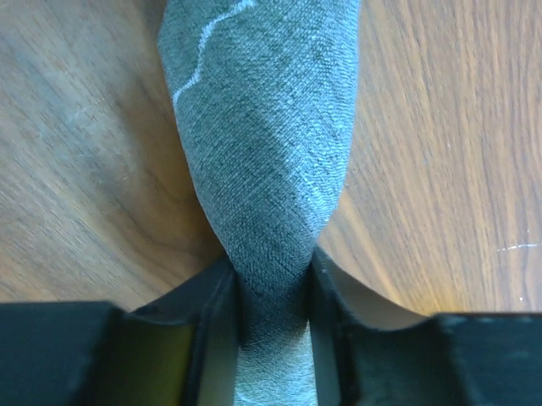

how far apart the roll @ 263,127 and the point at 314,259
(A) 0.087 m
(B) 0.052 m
B

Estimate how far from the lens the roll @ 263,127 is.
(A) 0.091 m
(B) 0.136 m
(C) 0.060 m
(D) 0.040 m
A

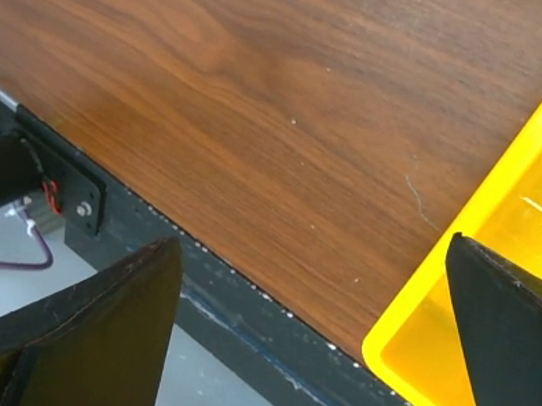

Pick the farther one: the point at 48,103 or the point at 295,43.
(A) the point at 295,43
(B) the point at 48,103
B

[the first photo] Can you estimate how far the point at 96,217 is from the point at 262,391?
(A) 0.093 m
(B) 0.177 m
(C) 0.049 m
A

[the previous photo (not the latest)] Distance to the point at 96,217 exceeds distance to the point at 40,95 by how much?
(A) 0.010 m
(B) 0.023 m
B

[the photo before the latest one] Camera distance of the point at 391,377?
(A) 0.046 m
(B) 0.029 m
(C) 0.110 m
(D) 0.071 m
A

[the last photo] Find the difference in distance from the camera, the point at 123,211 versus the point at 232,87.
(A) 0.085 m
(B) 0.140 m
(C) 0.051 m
B

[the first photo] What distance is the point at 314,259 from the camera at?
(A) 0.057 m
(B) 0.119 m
B

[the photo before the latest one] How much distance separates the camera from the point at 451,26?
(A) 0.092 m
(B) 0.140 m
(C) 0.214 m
B

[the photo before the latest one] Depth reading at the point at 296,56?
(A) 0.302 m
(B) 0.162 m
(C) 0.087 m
C

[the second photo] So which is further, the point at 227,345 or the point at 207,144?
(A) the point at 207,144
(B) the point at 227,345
B

